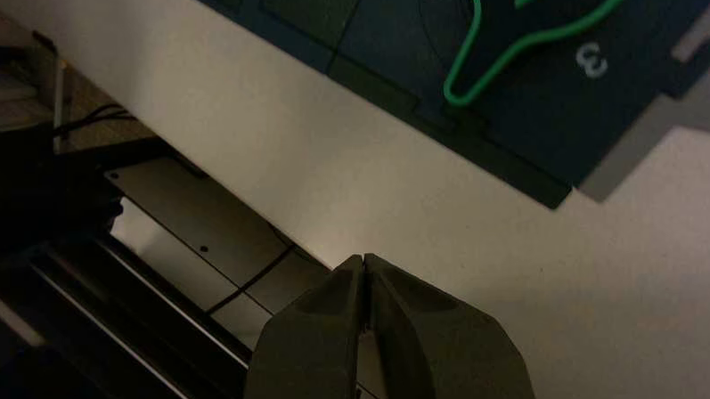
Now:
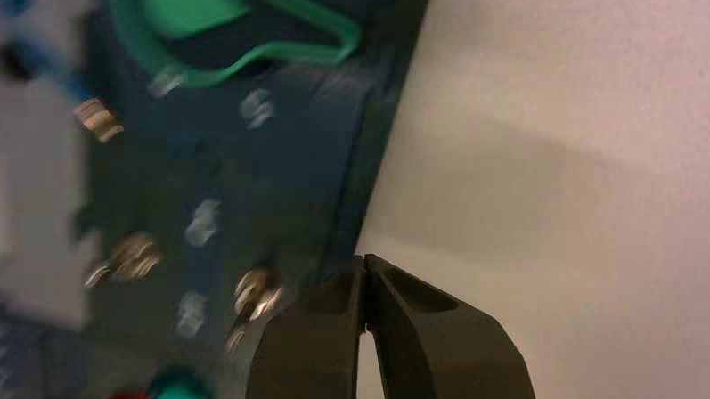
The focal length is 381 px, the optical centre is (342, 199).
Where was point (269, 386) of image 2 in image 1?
on the gripper
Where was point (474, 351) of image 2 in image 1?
on the gripper
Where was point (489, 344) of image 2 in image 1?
on the gripper
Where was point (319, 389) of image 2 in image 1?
on the gripper
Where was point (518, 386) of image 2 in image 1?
on the gripper
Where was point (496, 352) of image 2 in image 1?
on the gripper
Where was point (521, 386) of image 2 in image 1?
on the gripper
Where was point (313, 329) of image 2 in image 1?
on the gripper
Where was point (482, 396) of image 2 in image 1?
on the gripper
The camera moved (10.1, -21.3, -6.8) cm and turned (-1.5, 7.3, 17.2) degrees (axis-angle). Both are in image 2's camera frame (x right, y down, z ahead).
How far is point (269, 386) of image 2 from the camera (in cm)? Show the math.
In image 1: it moves with the camera, so can't triangulate
Estimated depth ≈ 6.9 cm
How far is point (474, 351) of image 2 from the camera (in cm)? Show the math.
In image 1: it moves with the camera, so can't triangulate
Estimated depth ≈ 7.2 cm
